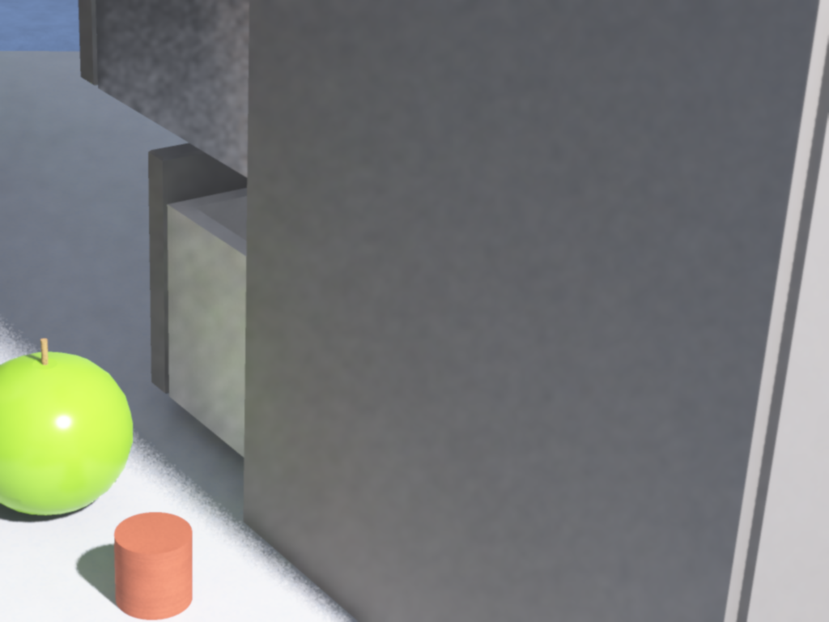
What's the depth of the cylinder at (153, 565) in this frame (mm)?
Answer:
607mm
how far away is pixel (371, 345) from the camera in this shot
In mm, please.
Answer:
575mm
Camera distance of pixel (342, 262) (mm)?
Answer:
579mm
How far does pixel (266, 303) lie from the point of view of this shot (mm)?
Answer:
626mm
Camera distance of pixel (233, 176) (mm)?
Answer:
724mm
How far away from the viewer does pixel (205, 283) sit (mm)?
Answer:
697mm
Compute the norm of the vector from the cylinder at (153, 565) to pixel (422, 345). In mm, please.
Answer:
134mm
